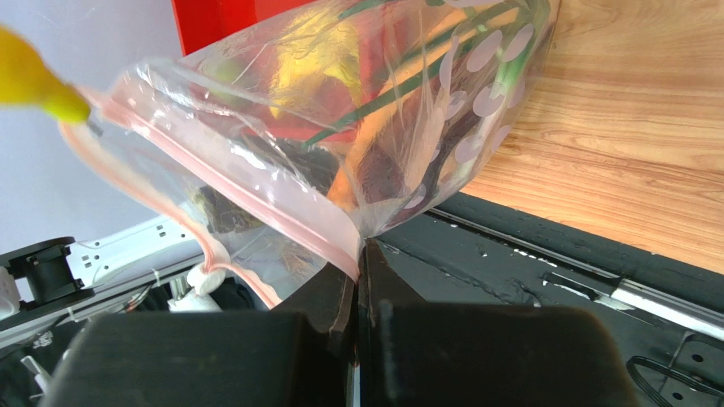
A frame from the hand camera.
> How far is the point at <47, 203> from where the picture was taken, in cm?
65.3 cm
> Camera-to-point at <715, 143> range, in cm?
23.7 cm
> the depth at the point at <636, 230>, in cm?
28.2 cm
> Can you tell me which is farther away, the point at <110, 38> or the point at <206, 305>?
the point at <206, 305>
> dist the point at <715, 143> to the point at <110, 38>, in cm?
81.7 cm
> Say whether the point at <465, 232> is located less than 20 cm from the camera that shot this.
nope
